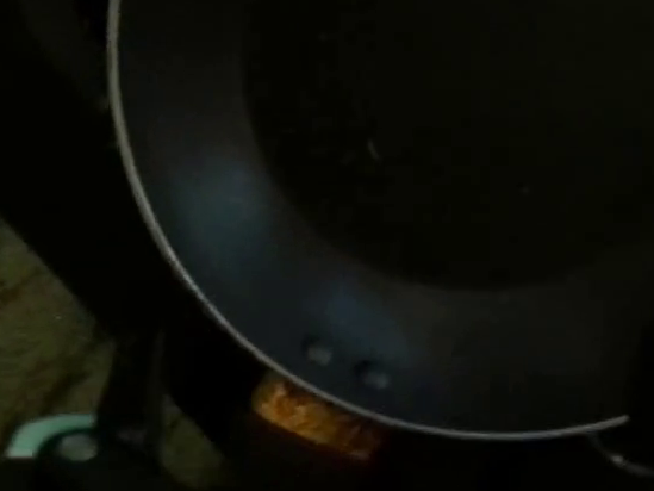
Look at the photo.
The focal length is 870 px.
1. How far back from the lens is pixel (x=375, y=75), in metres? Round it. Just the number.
0.25
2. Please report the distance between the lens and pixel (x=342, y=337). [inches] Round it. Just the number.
10
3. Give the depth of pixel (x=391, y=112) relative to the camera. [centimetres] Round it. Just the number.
26
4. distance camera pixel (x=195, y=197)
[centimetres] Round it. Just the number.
23
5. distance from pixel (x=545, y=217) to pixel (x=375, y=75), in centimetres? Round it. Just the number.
7
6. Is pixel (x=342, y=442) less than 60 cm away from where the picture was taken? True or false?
True
